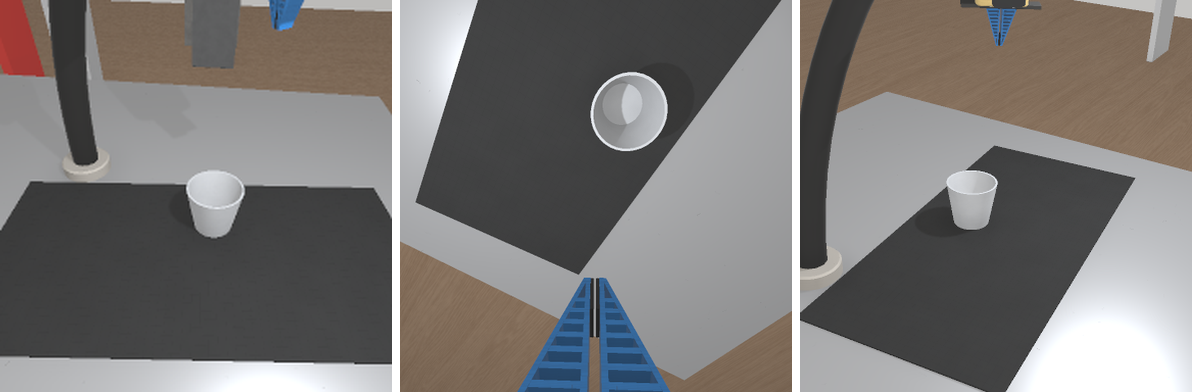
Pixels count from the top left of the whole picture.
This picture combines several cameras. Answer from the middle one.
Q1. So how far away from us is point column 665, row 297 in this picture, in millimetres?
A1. Approximately 544 mm.

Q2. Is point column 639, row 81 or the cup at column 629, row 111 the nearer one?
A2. It looks like point column 639, row 81 is nearer.

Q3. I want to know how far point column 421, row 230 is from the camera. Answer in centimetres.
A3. Looks like 46.6 cm.

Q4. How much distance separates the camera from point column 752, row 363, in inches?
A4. Around 65.2 in.

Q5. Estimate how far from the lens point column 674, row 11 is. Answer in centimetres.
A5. The camera is 32.5 cm from point column 674, row 11.

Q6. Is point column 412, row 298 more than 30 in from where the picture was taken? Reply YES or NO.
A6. YES

